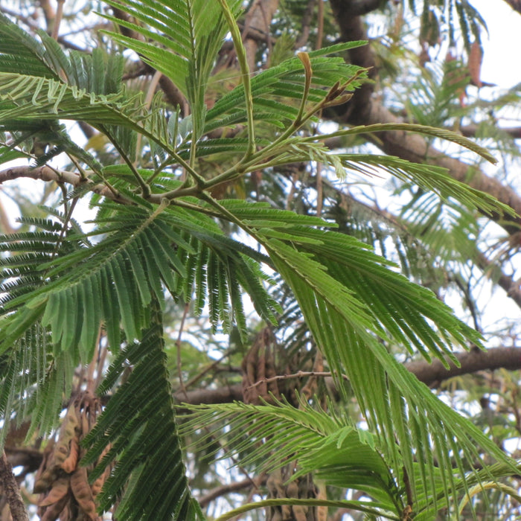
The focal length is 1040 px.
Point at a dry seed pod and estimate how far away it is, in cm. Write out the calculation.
Position in the image: (83, 493)
Edge pixels: (76, 470), (92, 520)
Span in pixels = sqrt((92 - 76)^2 + (520 - 470)^2) = 52 px
Actual span ≈ 6.0 cm
Depth = focal length * actual span / span in pixels = 1040 * 6.0 / 52 = 120.0 cm
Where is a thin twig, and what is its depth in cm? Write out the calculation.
Position in the image: (295, 376)
Edge pixels: (246, 387), (346, 375)
Span in pixels = sqrt((346 - 246)^2 + (387 - 375)^2) = 101 px
Actual span ≈ 11.6 cm
Depth = focal length * actual span / span in pixels = 1040 * 11.6 / 101 = 119.4 cm
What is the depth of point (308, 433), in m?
1.115
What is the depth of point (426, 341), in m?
0.907
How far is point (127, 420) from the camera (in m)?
0.948
